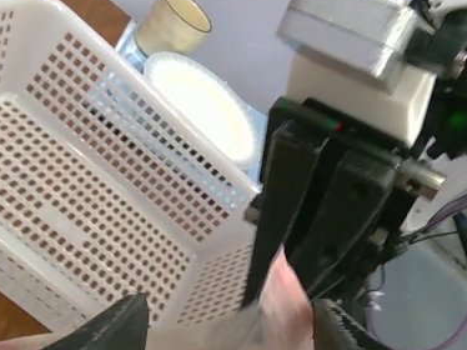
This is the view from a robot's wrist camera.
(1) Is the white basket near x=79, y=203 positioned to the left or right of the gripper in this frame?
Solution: Left
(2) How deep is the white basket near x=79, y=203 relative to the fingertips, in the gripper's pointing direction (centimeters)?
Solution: 26.3 cm
